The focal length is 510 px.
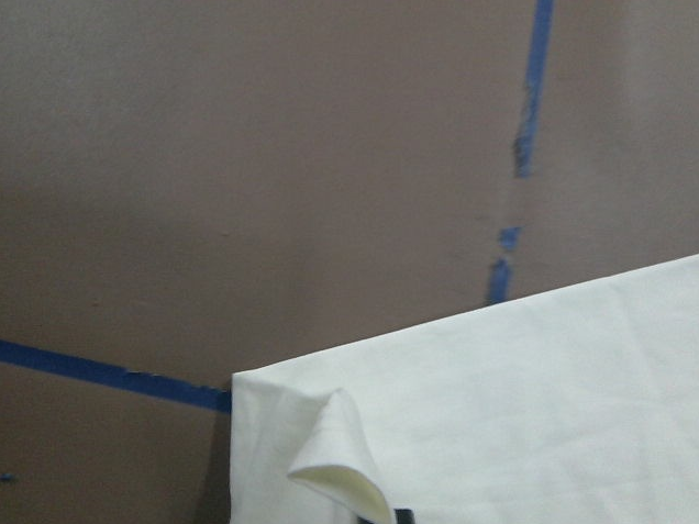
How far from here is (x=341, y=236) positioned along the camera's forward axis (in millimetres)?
267

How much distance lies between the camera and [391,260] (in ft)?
0.864

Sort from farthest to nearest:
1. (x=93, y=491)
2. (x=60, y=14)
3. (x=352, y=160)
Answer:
(x=60, y=14) > (x=352, y=160) > (x=93, y=491)

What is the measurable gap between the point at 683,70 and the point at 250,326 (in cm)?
28.5

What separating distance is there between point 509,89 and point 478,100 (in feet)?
0.064

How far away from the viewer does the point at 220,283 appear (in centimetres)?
25.9

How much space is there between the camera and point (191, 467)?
234 millimetres

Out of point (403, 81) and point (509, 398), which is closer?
point (509, 398)

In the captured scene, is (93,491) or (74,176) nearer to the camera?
(93,491)

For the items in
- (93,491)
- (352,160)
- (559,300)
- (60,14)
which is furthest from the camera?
(60,14)

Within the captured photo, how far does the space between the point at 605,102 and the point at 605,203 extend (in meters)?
0.062

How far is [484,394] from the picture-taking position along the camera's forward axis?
244 millimetres

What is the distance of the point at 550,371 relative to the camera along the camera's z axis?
24.7 centimetres

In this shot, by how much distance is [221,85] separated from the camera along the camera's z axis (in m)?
0.291

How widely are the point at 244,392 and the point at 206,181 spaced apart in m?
0.113

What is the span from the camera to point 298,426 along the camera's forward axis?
0.235 meters

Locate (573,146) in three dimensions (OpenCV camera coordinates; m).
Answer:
(0.123, -0.064, 0.282)

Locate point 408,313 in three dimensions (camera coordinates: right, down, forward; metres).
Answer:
(0.029, 0.026, 0.256)

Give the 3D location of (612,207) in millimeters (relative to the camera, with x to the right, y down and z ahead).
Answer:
(140, -29, 272)

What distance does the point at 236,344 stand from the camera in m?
0.251

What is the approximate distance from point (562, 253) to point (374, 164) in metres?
0.109

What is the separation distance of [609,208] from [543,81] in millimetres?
82

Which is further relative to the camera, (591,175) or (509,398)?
(591,175)
